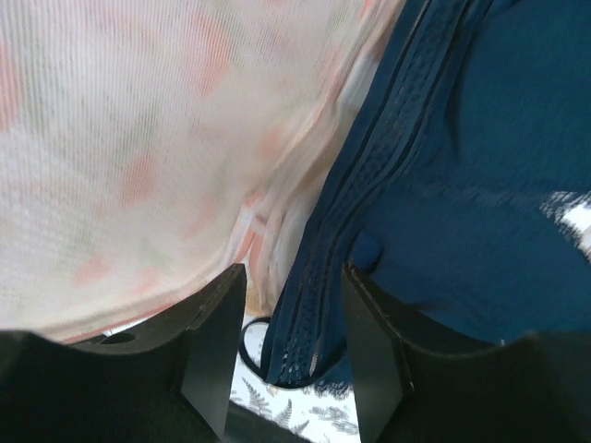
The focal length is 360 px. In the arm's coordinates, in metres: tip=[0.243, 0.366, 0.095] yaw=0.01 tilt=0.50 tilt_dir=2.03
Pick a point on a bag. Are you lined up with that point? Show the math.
Bag: at (456, 196)
Spot straight below the gripper: (310, 233)
Offset right in the picture ≈ 0.065 m
Offset up in the picture ≈ 0.025 m
Picture right, in the arm's axes = (cos(yaw), sin(yaw)) = (cos(0.01), sin(0.01)) = (1.000, 0.010)
Picture up, in the arm's axes = (-sin(yaw), cos(yaw)) = (-0.010, 1.000)
Move = offset right × picture right + offset up × picture up = 0.065 × (1.000, 0.010) + 0.025 × (-0.010, 1.000) = (0.065, 0.026) m
New position = tip + move = (0.243, 0.366) + (0.065, 0.026) = (0.308, 0.392) m
Distance to move = √(0.065² + 0.026²) = 0.070 m
Lined up (within 0.02 m)? 0.070 ≥ 0.02, so no
